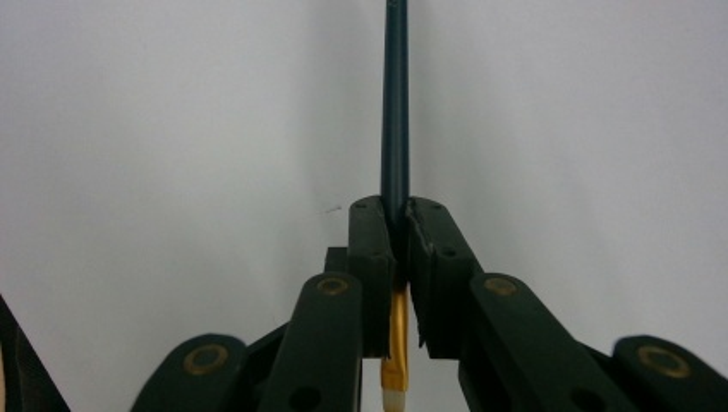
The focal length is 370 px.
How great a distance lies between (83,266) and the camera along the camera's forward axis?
0.133m

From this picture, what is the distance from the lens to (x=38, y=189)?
131 millimetres

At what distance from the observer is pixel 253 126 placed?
0.139 meters

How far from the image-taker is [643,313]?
6.35 inches

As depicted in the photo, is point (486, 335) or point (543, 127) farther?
point (543, 127)

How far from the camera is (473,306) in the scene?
68 mm

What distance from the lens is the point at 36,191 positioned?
13.1cm

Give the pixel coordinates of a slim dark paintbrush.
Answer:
(395, 103)

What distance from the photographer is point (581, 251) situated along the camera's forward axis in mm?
157

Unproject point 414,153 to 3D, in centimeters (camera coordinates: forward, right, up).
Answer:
(14.7, 2.0, 2.0)

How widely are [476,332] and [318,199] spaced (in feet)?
0.290

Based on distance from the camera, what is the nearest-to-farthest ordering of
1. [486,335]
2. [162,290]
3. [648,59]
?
[486,335], [162,290], [648,59]

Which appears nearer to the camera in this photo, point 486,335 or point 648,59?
point 486,335

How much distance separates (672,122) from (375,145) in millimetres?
130

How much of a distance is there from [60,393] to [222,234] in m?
0.082

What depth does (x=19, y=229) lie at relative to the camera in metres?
0.130

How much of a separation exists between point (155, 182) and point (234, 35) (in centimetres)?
6.1

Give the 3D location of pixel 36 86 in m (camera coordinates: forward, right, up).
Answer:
(0.129, -0.114, 0.041)
